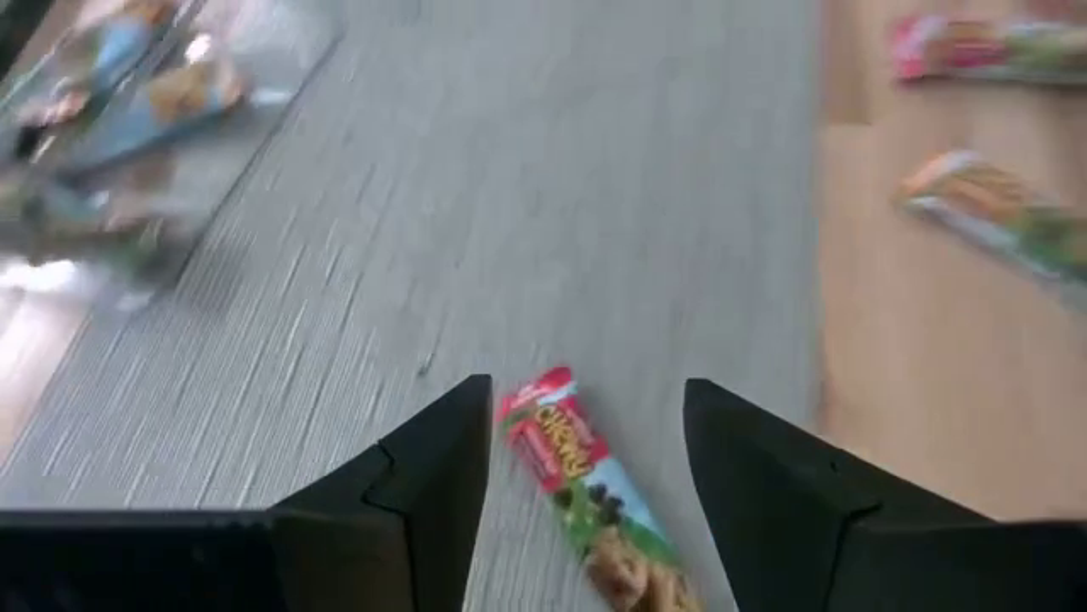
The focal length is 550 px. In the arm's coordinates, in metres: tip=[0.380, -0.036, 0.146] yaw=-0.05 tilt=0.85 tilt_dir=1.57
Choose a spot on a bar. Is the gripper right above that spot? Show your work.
Bar: pixel (585, 485)
Spot straight below the gripper: (592, 509)
Gap right in the image ≈ -0.002 m
Gap up in the image ≈ 0.009 m
Image right, in the arm's axes = (cos(yaw), sin(yaw)) = (cos(-0.05), sin(-0.05)) = (0.999, -0.050)
Image up, in the arm's axes = (-sin(yaw), cos(yaw)) = (0.050, 0.999)
Move = gap right × image right + gap up × image up = -0.002 × (0.999, -0.050) + 0.009 × (0.050, 0.999) = (-0.002, 0.009) m
New position = tip + move = (0.380, -0.036) + (-0.002, 0.009) = (0.378, -0.027) m
Distance to move = √((-0.002)² + 0.009²) = 0.009 m
Lined up (within 0.02 m)? 0.009 < 0.02, so yes
